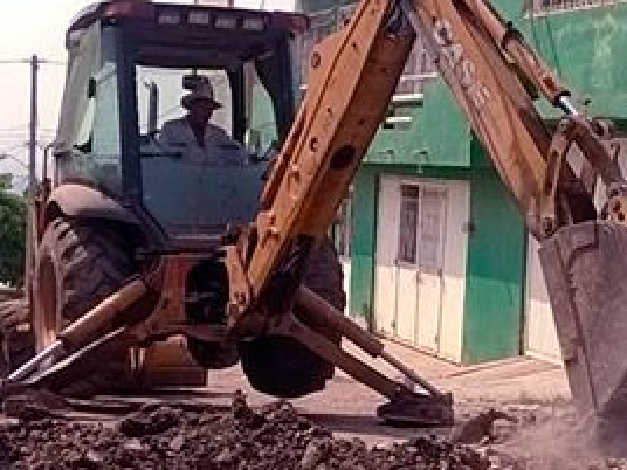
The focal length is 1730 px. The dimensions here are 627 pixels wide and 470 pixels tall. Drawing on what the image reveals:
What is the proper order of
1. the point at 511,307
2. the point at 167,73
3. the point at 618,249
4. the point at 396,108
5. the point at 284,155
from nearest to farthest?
the point at 618,249 < the point at 284,155 < the point at 167,73 < the point at 511,307 < the point at 396,108

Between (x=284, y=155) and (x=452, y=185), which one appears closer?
(x=284, y=155)

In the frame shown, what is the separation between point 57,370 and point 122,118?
166 cm

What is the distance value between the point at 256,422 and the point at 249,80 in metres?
3.95

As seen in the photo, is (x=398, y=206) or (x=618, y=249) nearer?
(x=618, y=249)

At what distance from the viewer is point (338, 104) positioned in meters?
9.37

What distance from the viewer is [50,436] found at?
8625mm

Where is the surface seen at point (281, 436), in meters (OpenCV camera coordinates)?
(-0.15, 0.97, 8.35)

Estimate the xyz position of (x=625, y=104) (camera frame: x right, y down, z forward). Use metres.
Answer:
(2.85, -1.19, 15.81)

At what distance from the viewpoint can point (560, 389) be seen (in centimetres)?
1640

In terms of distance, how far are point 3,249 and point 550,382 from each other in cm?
1903

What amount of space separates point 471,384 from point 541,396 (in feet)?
7.48

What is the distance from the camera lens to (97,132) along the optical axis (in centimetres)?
1141

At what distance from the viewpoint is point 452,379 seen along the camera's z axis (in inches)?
731

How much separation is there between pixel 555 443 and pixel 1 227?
27618mm

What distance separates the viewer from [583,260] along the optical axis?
23.7ft

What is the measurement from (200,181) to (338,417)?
187 centimetres

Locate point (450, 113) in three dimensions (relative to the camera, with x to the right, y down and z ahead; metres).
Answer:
(1.67, -1.48, 21.12)

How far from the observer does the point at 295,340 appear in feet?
36.9

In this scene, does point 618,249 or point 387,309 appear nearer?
point 618,249

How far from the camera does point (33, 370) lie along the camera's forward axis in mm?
10927

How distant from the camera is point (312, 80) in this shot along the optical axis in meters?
9.72

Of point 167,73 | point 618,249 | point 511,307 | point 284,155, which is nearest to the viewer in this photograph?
point 618,249
